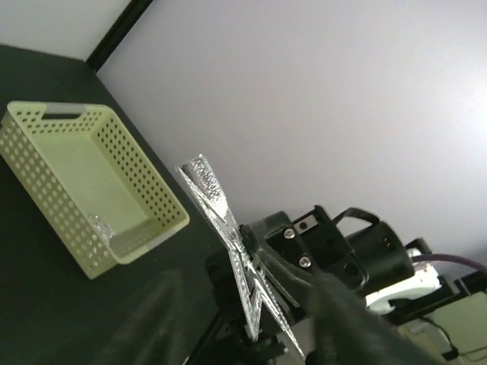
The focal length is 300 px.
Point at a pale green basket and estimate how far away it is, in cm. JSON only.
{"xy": [81, 166], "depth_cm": 57.3}
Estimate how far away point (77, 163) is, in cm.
56.9
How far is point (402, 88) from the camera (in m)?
0.650
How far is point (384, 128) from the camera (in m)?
0.678
